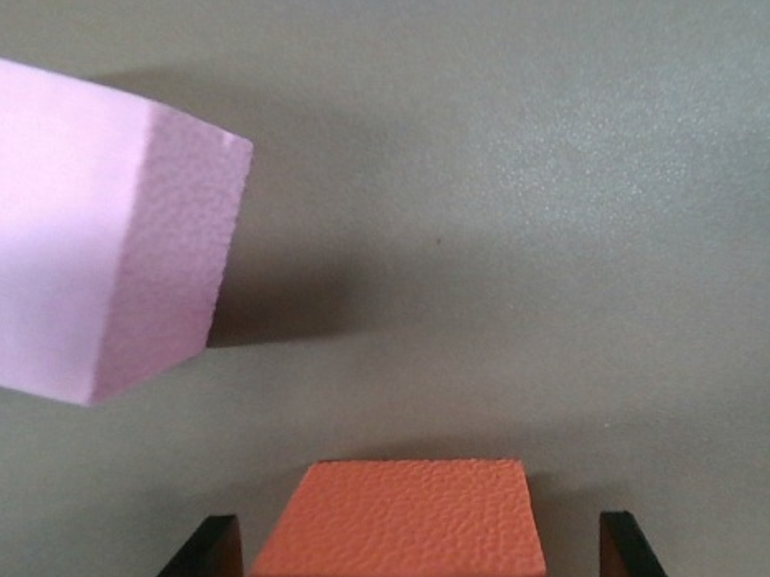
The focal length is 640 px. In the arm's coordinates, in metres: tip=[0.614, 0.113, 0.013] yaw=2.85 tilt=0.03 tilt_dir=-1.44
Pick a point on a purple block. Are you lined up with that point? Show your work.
Purple block: at (88, 198)
Going straight down, the gripper lands at: (421, 525)
Offset right in the picture ≈ -0.056 m
Offset up in the picture ≈ 0.081 m
Picture right, in the arm's axes = (cos(yaw), sin(yaw)) = (cos(2.85), sin(2.85)) = (-0.958, 0.287)
Picture up, in the arm's axes = (-sin(yaw), cos(yaw)) = (-0.287, -0.958)
Move = offset right * picture right + offset up * picture up = -0.056 * (-0.958, 0.287) + 0.081 * (-0.287, -0.958) = (0.030, -0.094) m
Goal = tip + move = (0.614, 0.113) + (0.030, -0.094) = (0.644, 0.019) m
Length of the move = sqrt(0.030^2 + (-0.094)^2) = 0.099 m
Lined up (within 0.02 m)? 0.099 >= 0.02, so no
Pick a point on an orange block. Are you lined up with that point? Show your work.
Orange block: at (399, 571)
Going straight down, the gripper lands at: (421, 525)
Offset right in the picture ≈ -0.002 m
Offset up in the picture ≈ 0.009 m (measured parallel to the ground, though from here the point appears below the landing spot)
Picture right, in the arm's axes = (cos(yaw), sin(yaw)) = (cos(2.85), sin(2.85)) = (-0.958, 0.287)
Picture up, in the arm's axes = (-sin(yaw), cos(yaw)) = (-0.287, -0.958)
Move = offset right * picture right + offset up * picture up = -0.002 * (-0.958, 0.287) + 0.009 * (-0.287, -0.958) = (-0.001, -0.009) m
Goal = tip + move = (0.614, 0.113) + (-0.001, -0.009) = (0.613, 0.104) m
Length of the move = sqrt((-0.001)^2 + (-0.009)^2) = 0.009 m
Lined up (within 0.02 m)? 0.009 < 0.02, so yes
